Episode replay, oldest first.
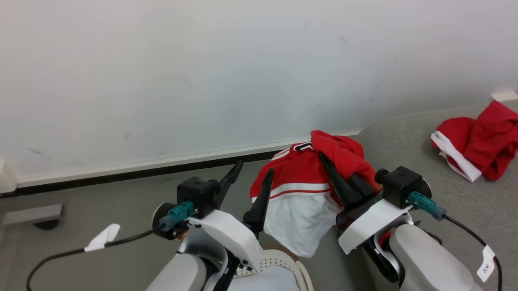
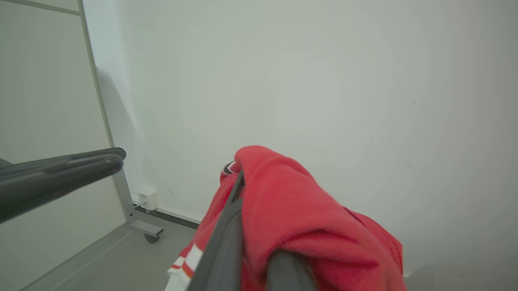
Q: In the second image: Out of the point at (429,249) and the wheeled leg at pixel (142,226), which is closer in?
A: The point at (429,249).
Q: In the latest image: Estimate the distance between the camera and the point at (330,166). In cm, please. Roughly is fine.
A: 59cm.
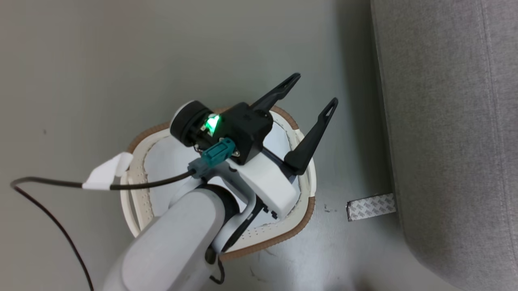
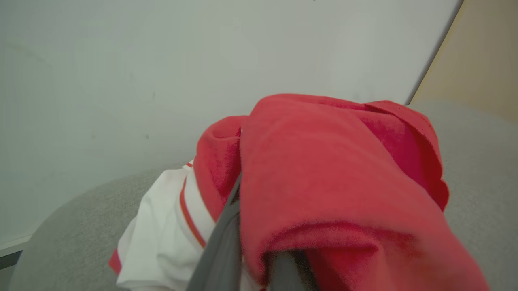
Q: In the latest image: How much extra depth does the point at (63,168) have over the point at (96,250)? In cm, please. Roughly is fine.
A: 23cm.
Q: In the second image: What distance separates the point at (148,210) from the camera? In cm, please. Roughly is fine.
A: 100cm.
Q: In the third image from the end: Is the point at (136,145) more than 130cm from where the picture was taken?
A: No.
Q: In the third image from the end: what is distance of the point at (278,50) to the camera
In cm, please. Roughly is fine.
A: 55cm.
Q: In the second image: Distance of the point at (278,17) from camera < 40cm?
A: No.
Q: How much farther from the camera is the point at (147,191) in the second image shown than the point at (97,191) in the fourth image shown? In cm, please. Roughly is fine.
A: 78cm.
